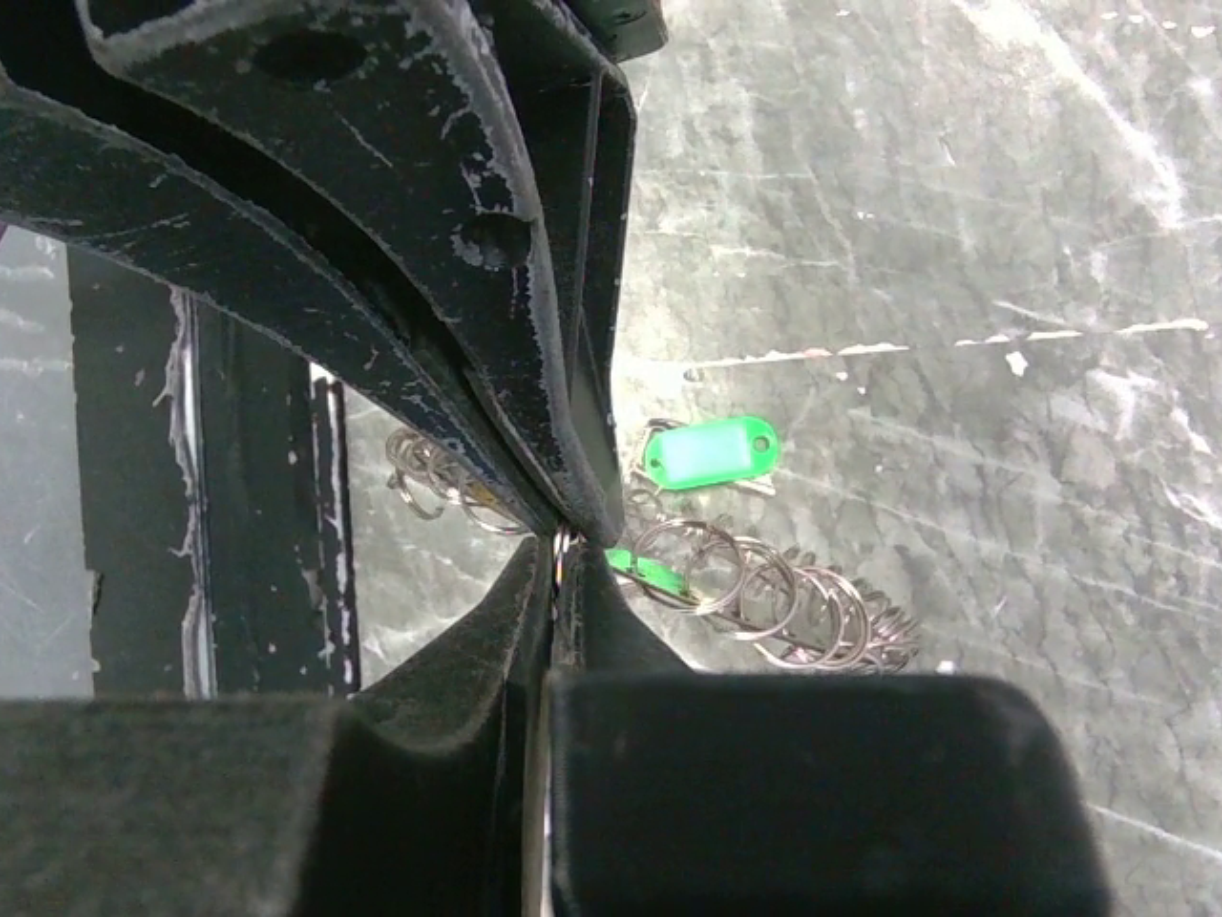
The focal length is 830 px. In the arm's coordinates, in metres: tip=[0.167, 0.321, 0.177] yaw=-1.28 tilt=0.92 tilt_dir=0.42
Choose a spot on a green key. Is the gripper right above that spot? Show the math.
Green key: at (726, 449)
Going straight down, the gripper lands at: (658, 520)
Gap right in the picture ≈ 0.026 m
Gap up in the picture ≈ 0.027 m
Picture right, in the arm's axes = (cos(yaw), sin(yaw)) = (cos(-1.28), sin(-1.28)) = (0.287, -0.958)
Picture up, in the arm's axes = (-sin(yaw), cos(yaw)) = (0.958, 0.287)
Move = gap right × picture right + gap up × picture up = 0.026 × (0.287, -0.958) + 0.027 × (0.958, 0.287) = (0.033, -0.017) m
Goal = tip + move = (0.167, 0.321) + (0.033, -0.017) = (0.200, 0.304) m
Distance to move = √(0.033² + (-0.017)²) = 0.037 m
Lined up (within 0.02 m)? 0.037 ≥ 0.02, so no
